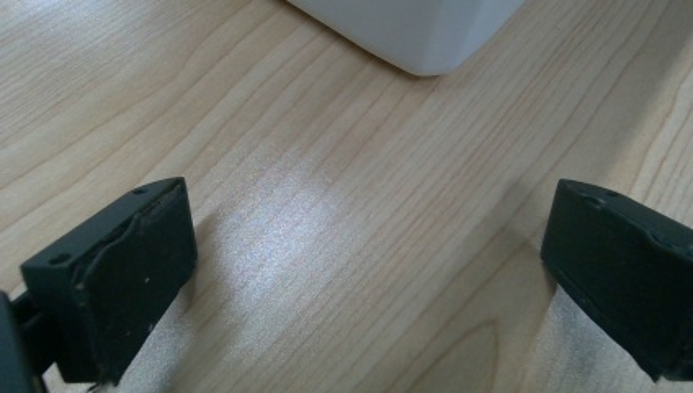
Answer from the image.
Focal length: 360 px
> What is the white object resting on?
The white object is resting on a surface with a light wood grain.
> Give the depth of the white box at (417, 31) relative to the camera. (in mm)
Approx. 100 mm.
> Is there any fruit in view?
No, there isn't any fruit in view.
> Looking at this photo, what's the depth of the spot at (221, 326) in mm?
Approx. 92 mm.
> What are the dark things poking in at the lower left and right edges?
The gripper's black fingers
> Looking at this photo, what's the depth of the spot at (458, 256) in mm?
Approx. 100 mm.
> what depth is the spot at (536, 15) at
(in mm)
Approx. 136 mm.
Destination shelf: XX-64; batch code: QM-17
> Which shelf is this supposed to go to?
It is supposed to go to shelf XX-64.
